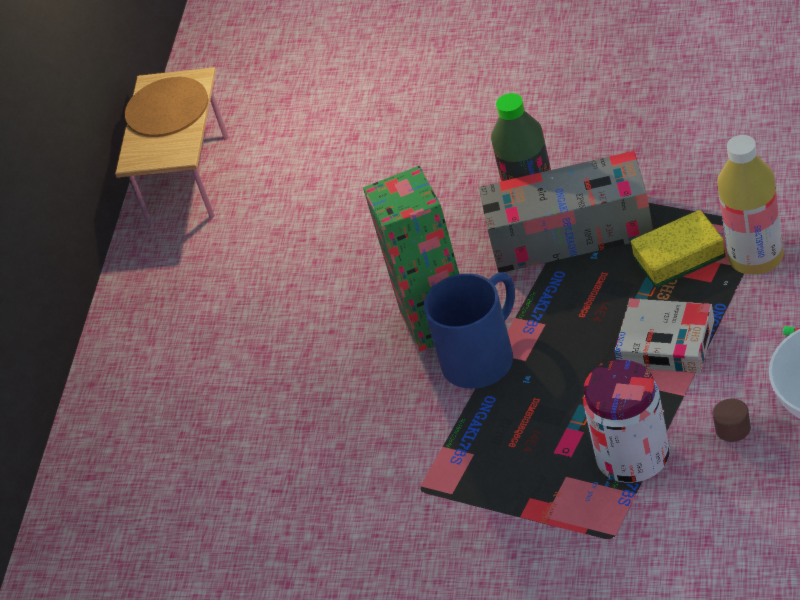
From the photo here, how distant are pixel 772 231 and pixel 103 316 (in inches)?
30.67

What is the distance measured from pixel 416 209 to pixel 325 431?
0.879 ft

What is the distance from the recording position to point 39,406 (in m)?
2.504

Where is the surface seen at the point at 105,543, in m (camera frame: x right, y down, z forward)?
(-0.312, 0.258, 2.402)

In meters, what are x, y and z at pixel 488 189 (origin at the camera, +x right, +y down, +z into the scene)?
(0.100, -0.124, 2.551)

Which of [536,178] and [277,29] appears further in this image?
[277,29]

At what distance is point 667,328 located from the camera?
7.907 ft

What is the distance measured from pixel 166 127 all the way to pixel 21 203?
272 mm

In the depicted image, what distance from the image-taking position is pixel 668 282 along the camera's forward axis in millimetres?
2491

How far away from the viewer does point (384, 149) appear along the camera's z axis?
274.3cm

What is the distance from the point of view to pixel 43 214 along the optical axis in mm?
2534

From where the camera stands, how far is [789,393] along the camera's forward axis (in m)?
2.329

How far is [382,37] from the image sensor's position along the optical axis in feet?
9.486

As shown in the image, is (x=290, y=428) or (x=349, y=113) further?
(x=349, y=113)

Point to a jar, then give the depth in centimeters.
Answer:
(626, 421), 224.1 centimeters

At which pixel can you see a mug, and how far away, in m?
[471,328], 2.378 m

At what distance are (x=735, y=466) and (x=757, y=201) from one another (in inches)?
11.51

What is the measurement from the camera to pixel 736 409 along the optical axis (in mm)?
2314

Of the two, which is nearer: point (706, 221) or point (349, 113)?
point (706, 221)
